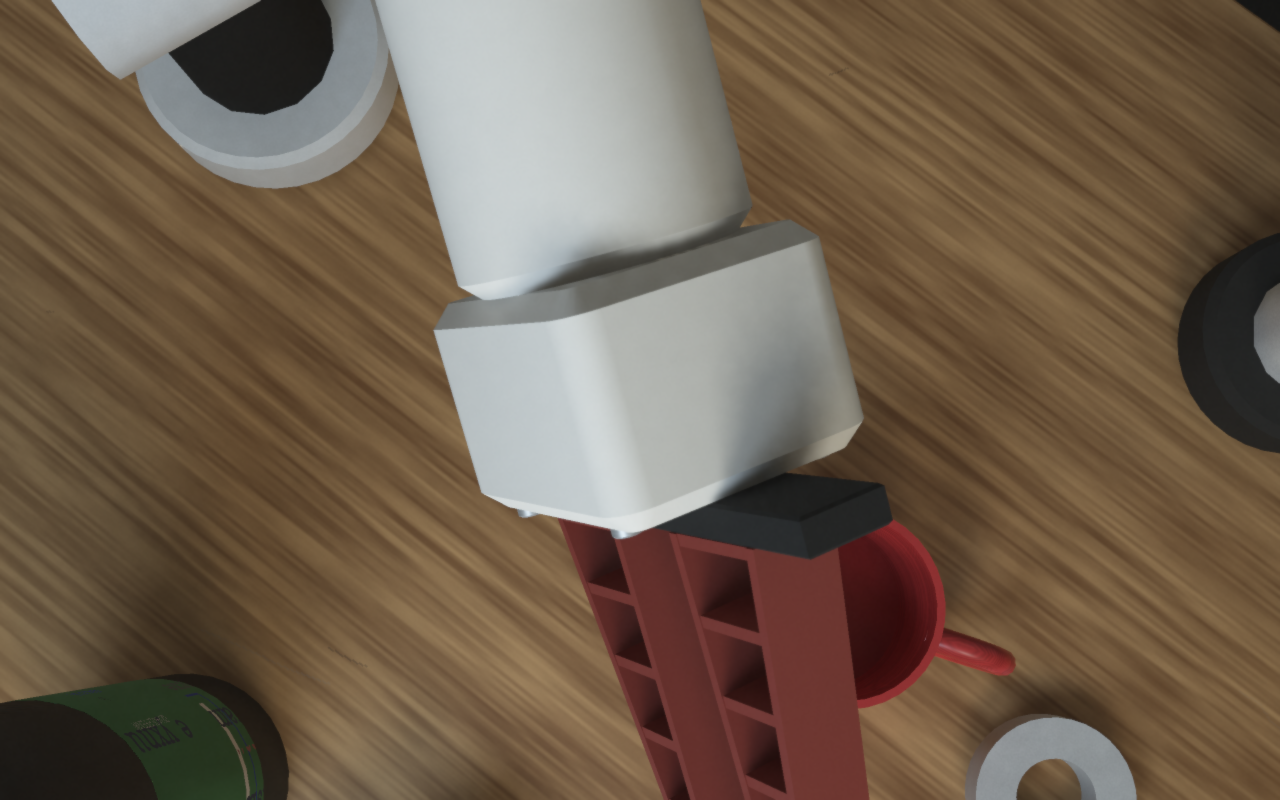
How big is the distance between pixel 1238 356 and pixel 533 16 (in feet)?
1.504

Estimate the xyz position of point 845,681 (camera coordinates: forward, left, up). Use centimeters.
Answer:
(21.0, -3.1, -4.2)

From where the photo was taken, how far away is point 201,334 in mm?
606

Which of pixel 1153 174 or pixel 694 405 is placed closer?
pixel 694 405

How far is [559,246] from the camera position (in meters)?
0.198

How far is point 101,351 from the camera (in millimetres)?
605

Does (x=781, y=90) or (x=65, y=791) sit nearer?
(x=65, y=791)

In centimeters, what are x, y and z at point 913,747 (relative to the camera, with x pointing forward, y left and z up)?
(58.3, -11.3, -14.4)

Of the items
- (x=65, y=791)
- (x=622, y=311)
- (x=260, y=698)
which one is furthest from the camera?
(x=260, y=698)

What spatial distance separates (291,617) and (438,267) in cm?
16.1

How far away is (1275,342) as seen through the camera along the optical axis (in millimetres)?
554

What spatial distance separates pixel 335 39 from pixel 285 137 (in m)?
0.047

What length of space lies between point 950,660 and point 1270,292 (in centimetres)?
19.7

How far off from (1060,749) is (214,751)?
0.326 metres

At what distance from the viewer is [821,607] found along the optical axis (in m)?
0.205

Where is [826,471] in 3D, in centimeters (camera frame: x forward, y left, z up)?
(59.9, -7.9, -3.0)

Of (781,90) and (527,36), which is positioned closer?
(527,36)

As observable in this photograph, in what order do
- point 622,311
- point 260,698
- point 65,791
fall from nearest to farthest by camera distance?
point 622,311, point 65,791, point 260,698

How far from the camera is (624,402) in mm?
192

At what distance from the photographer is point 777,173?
0.617m

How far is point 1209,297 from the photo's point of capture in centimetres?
57.8

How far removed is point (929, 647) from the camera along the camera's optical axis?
1.671ft

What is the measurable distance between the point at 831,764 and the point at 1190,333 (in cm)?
43.5
